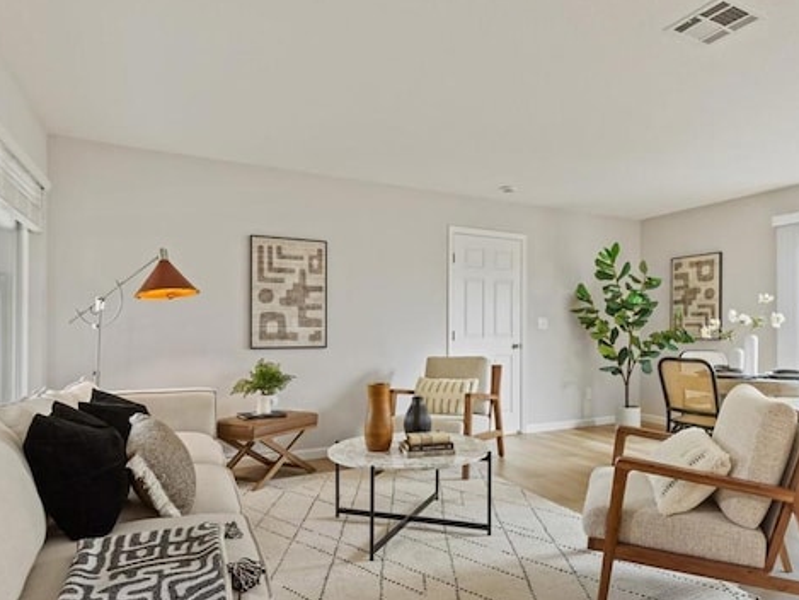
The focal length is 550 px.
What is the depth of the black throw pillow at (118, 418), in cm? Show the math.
Edge pixels: (79, 403), (128, 437)
Physical span ≈ 23.8 cm
Span in pixels = √((128 − 79)² + (437 − 403)²) = 60 px
Depth = focal length × physical span / span in pixels = 550 × 23.8 / 60 = 218.2 cm
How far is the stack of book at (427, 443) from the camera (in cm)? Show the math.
Edge pixels: (400, 446), (454, 443)
Physical span ≈ 27.0 cm
Span in pixels = √((454 − 400)² + (446 − 443)²) = 54 px
Depth = focal length × physical span / span in pixels = 550 × 27.0 / 54 = 275.0 cm
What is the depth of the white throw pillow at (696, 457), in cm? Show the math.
Edge pixels: (657, 509), (723, 450)
Physical span ≈ 31.5 cm
Span in pixels = √((723 − 657)² + (509 − 450)²) = 89 px
Depth = focal length × physical span / span in pixels = 550 × 31.5 / 89 = 194.7 cm
